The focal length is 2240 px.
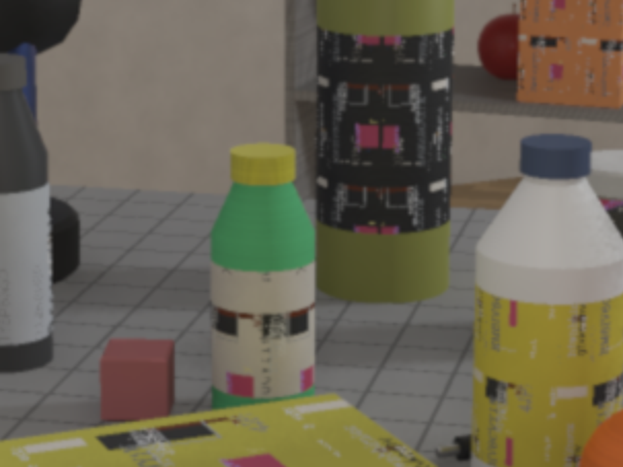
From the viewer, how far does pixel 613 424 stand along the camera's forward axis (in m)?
0.889

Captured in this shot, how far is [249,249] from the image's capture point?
1.024 metres

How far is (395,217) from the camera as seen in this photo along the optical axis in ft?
4.030

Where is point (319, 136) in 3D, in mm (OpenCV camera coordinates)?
(5, -54, 1243)

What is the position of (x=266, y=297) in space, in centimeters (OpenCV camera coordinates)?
(-2.1, 2.9, 102.9)

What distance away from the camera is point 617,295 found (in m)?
0.938

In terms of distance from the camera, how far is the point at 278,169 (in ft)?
3.363

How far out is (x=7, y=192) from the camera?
1.098m

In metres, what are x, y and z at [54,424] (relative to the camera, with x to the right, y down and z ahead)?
(-0.121, 0.090, 1.049)

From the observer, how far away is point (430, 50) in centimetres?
121.2

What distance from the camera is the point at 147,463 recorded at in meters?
0.957

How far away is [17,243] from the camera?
110.6 centimetres
